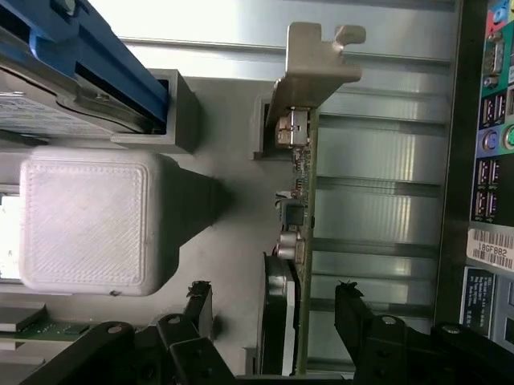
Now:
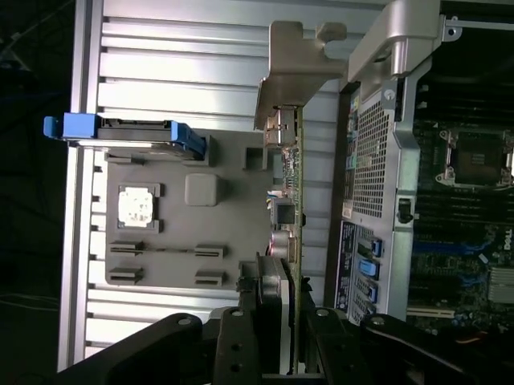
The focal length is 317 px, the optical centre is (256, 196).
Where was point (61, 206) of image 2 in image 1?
hidden
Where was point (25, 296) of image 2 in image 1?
out of view
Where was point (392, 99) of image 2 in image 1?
out of view
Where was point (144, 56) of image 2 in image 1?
out of view
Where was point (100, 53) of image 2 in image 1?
out of view
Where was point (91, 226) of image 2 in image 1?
out of view
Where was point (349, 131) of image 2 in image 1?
[493, 72]
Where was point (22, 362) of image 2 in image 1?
out of view
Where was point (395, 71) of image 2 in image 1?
out of view
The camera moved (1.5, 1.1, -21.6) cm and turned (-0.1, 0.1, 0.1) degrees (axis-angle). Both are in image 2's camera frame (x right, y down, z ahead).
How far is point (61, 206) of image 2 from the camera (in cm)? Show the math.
In image 1: hidden, so can't triangulate
Depth ≈ 124.3 cm
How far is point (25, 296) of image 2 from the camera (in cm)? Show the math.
In image 1: out of view, so can't triangulate
Depth ≈ 128.9 cm
